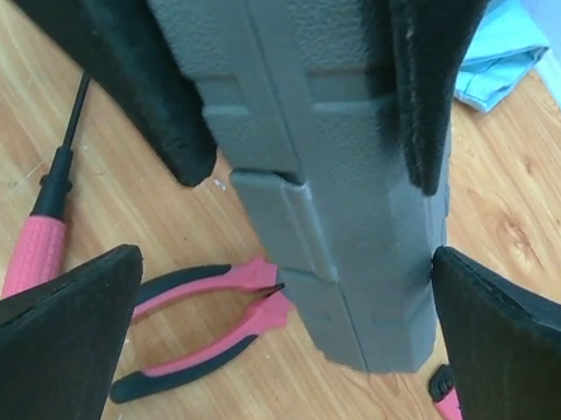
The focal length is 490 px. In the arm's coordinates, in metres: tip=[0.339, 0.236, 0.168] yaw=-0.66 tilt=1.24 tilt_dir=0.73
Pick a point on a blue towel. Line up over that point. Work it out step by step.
Blue towel: at (509, 44)
Going straight down, the gripper lands at: (283, 258)
Gap right in the image ~ 0.262 m
Gap up in the image ~ 0.231 m
Image right, in the arm's axes = (cos(yaw), sin(yaw)) = (cos(-0.66), sin(-0.66)) = (0.790, -0.613)
Image up, in the arm's axes = (-sin(yaw), cos(yaw)) = (0.613, 0.790)
Move = gap right * image right + gap up * image up = 0.262 * (0.790, -0.613) + 0.231 * (0.613, 0.790) = (0.349, 0.022) m
New position = tip + move = (0.339, 0.236) + (0.349, 0.022) = (0.688, 0.258) m
Distance to move = sqrt(0.349**2 + 0.022**2) = 0.350 m
Lined up to begin with (within 0.02 m)? 0.350 >= 0.02, so no
